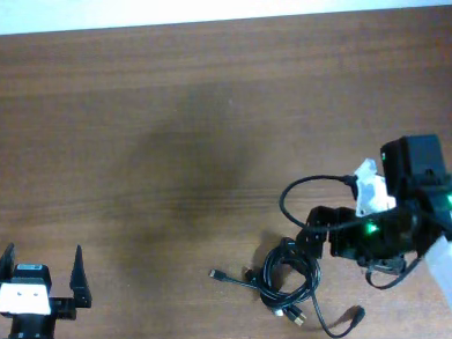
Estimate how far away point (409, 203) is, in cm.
52.1
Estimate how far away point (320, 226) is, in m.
0.680
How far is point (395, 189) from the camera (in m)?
0.599
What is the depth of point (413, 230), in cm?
52.4
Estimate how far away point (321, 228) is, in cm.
68.0
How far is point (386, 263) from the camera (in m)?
0.676
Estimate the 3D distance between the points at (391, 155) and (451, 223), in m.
0.137
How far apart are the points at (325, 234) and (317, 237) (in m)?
0.014
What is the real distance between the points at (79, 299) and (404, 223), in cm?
42.6
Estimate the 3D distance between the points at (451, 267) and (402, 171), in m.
0.145
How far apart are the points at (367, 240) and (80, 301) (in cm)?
38.9
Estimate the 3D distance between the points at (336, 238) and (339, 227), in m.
0.015
